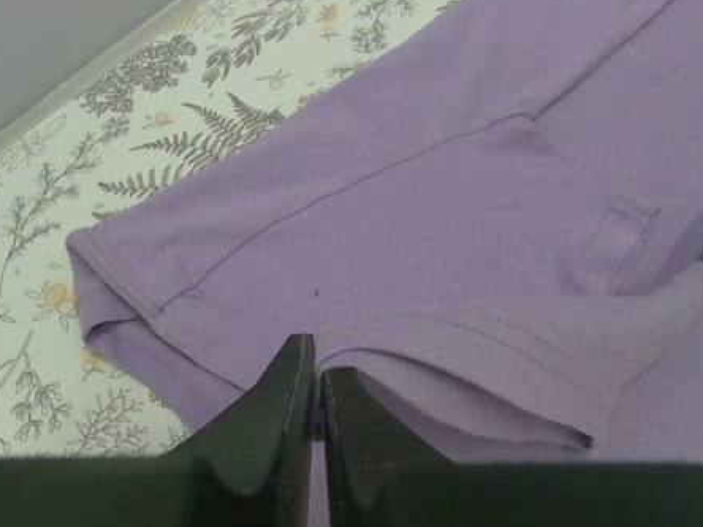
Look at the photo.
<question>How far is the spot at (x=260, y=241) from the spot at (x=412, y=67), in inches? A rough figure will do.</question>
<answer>6in</answer>
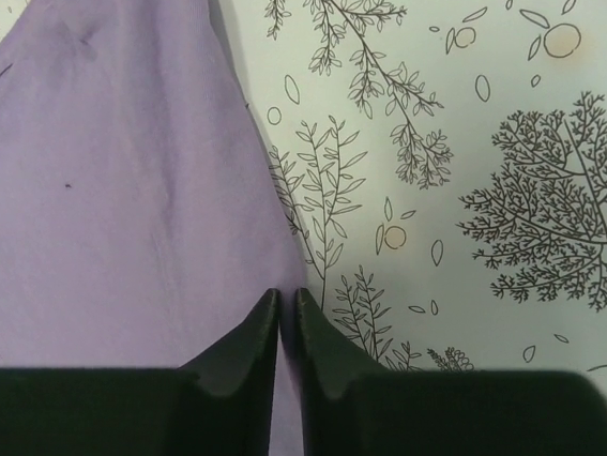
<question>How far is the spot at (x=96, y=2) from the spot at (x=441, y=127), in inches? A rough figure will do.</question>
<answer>6in</answer>
